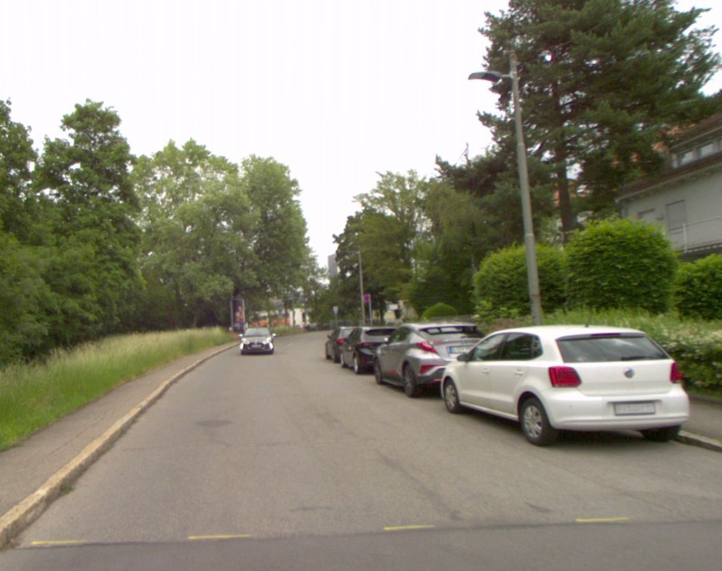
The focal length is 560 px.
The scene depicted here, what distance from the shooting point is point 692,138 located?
92.2 feet

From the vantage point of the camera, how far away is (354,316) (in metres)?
17.6

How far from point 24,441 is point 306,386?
465cm

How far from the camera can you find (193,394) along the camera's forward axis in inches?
524

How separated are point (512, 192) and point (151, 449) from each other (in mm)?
22701

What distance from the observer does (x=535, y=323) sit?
756 cm

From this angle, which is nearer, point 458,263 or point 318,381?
point 318,381

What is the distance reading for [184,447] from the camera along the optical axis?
761cm

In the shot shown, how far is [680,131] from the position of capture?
28.6 meters

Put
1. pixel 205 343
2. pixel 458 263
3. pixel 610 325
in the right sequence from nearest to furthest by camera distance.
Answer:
1. pixel 610 325
2. pixel 205 343
3. pixel 458 263

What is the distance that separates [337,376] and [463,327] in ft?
7.04

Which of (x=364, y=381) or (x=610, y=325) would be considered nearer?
(x=610, y=325)

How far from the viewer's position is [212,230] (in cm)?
4936

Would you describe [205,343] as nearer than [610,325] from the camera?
No

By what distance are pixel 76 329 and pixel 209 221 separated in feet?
70.3

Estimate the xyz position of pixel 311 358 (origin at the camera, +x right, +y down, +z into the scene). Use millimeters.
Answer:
(-1297, 1734, 13153)

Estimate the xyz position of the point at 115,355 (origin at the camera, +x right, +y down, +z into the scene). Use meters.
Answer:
(-8.69, 2.41, 18.00)

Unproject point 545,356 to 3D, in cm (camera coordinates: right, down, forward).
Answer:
(206, 88, 738)

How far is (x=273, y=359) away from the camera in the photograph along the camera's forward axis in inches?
532

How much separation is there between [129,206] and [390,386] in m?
23.6

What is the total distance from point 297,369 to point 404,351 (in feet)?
10.7

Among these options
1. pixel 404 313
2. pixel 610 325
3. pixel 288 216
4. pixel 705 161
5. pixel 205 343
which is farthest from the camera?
pixel 288 216

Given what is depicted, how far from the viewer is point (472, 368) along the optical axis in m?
9.60
